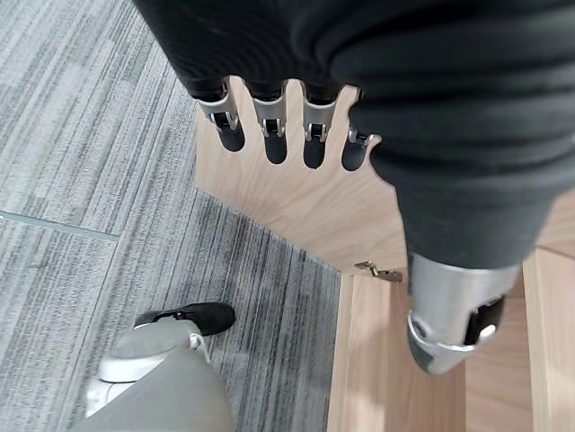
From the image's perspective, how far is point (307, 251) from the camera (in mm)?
665

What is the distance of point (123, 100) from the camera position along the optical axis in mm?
649

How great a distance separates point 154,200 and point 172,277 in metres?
0.174

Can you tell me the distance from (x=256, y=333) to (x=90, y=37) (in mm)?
787

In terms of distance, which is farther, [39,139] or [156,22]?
[39,139]

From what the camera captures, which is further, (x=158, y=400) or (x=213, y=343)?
(x=213, y=343)

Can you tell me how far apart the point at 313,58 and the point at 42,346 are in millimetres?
670

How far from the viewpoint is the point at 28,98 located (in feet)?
1.918

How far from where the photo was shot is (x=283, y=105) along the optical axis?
14.6cm

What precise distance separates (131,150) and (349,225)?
50.9cm

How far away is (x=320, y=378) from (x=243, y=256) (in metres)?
0.331

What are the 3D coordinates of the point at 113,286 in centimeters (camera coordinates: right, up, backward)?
(-35.3, -10.8, -55.5)

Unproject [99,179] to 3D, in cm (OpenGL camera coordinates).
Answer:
(-40.5, 10.8, -59.1)

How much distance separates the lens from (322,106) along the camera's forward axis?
0.439ft

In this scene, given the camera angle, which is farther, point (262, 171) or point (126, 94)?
point (126, 94)

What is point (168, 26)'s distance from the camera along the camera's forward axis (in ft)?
0.215

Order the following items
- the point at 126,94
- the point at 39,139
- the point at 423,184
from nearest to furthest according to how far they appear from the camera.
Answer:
1. the point at 423,184
2. the point at 39,139
3. the point at 126,94

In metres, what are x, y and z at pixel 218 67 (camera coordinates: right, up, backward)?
(-0.020, 0.045, -0.077)

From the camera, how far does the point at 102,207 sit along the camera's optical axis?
58.1 cm

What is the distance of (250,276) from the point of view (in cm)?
64.9

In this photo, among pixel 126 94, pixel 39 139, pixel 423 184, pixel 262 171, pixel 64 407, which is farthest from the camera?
pixel 126 94

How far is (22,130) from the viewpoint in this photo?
56.6cm

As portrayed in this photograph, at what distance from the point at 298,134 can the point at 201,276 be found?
413mm
